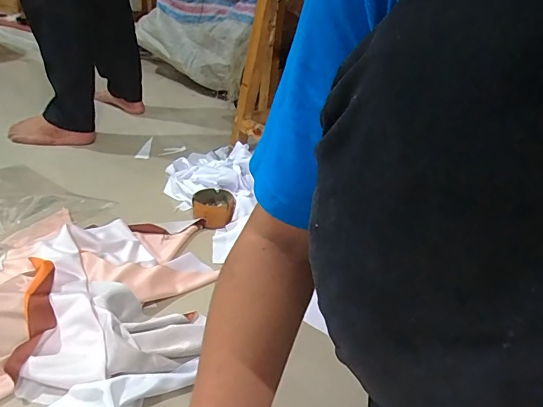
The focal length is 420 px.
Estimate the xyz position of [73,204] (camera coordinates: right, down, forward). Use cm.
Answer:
(-36.2, 0.3, 76.7)

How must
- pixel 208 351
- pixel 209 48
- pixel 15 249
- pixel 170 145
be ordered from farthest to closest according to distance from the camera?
pixel 209 48 > pixel 170 145 > pixel 15 249 > pixel 208 351

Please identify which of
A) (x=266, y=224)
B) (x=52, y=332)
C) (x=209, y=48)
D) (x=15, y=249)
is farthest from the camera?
(x=209, y=48)

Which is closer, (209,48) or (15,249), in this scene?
(15,249)

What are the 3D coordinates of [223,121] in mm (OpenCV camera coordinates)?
(-157, -270, 1382)

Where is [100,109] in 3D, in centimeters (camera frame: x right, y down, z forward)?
(-53.1, -29.2, 129.8)

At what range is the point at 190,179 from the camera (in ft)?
3.042

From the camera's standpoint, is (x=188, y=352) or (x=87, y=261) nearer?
(x=188, y=352)

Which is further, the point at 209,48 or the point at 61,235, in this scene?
the point at 209,48

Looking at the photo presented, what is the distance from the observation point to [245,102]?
1.024 meters

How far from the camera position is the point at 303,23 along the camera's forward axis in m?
0.279

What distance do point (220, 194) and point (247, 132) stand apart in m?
0.237

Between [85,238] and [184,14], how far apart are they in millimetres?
1239

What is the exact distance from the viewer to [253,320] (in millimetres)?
349

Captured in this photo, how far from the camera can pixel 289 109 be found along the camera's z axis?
312 millimetres

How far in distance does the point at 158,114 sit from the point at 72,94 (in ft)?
0.898

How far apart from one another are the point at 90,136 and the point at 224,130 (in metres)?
0.410

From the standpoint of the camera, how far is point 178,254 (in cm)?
73.4

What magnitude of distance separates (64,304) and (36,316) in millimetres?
35

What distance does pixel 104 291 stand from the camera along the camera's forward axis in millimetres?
573

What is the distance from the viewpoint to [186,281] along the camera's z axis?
67.5 cm

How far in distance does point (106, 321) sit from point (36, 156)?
1.972 feet

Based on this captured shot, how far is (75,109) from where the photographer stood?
124.8 centimetres
